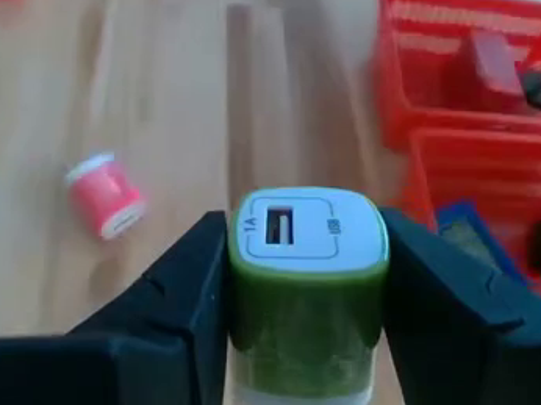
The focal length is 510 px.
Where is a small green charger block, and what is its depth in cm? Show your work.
Location: (308, 230)
Edge pixels: (233, 302), (380, 302)
Apparent span = 380 - 233 = 147 px
Physical span ≈ 2.5 cm
Depth = focal length × physical span / apparent span = 510 × 2.5 / 147 = 8.7 cm
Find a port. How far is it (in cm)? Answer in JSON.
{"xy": [277, 213], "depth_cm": 9.7}
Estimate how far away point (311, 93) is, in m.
0.359
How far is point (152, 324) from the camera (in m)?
0.061
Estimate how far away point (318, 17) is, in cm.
40.3
